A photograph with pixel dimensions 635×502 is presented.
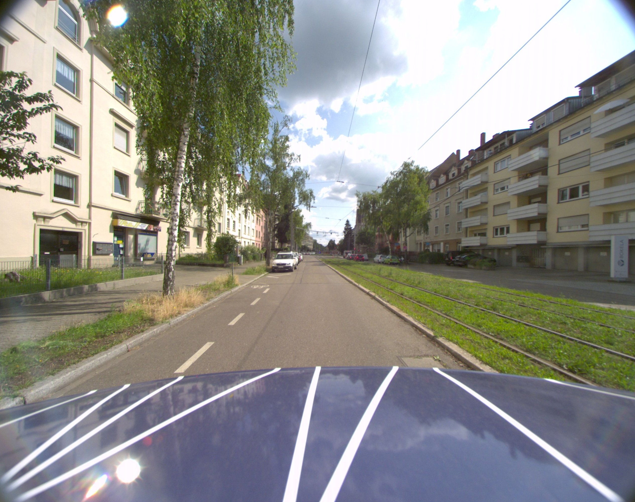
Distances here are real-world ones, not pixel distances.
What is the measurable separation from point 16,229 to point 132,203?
23.1 feet

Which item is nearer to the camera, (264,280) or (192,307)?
(192,307)

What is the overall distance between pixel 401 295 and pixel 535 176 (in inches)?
1028

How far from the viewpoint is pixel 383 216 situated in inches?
1592

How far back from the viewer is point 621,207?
690 inches

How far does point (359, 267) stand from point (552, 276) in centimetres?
1497

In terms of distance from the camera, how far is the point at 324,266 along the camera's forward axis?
23923mm

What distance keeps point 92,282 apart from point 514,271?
3010cm

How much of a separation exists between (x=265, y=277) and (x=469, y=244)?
3089 cm

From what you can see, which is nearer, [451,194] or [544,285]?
[544,285]

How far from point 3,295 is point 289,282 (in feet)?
30.3

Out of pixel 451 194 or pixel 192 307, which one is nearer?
pixel 192 307

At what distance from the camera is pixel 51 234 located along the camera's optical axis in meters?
11.8

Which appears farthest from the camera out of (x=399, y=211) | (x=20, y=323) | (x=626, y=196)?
(x=399, y=211)

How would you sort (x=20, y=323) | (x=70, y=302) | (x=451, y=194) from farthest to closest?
(x=451, y=194), (x=70, y=302), (x=20, y=323)

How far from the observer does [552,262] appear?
22565 mm

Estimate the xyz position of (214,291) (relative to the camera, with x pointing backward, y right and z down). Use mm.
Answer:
(-8919, -4016, 1589)

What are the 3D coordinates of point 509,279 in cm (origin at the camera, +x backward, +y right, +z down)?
(-1683, 1421, 209)

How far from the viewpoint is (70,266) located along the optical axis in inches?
416

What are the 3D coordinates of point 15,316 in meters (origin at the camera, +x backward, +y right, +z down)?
(-5.31, -6.98, 1.51)

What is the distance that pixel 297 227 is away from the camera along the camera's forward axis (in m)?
56.4

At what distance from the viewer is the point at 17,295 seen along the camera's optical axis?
5850 millimetres

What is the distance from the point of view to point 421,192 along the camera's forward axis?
32690mm
